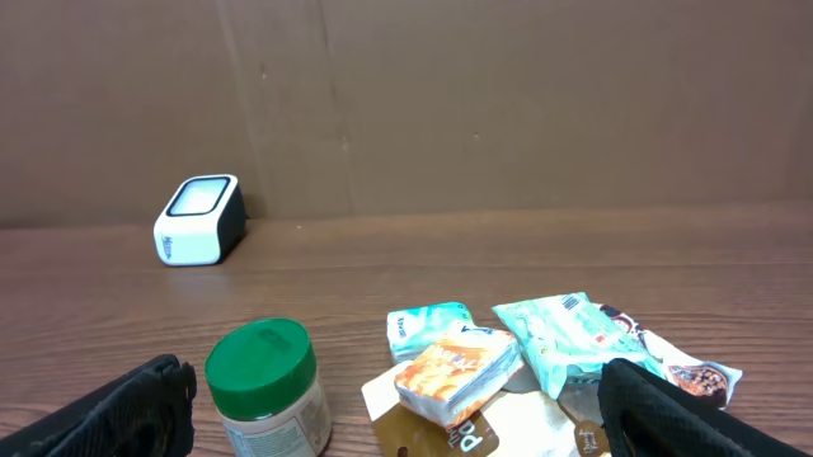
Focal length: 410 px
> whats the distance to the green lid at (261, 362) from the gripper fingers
roughly 7.2 in
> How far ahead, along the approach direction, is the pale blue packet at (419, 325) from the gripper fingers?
roughly 8.5 in
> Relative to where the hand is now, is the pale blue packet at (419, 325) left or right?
right
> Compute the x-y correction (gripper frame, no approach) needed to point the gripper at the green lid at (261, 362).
left by 3.4 in, then down by 4.2 in
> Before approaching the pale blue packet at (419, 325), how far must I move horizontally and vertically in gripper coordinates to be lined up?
right by 0.5 in, then down by 6.0 in
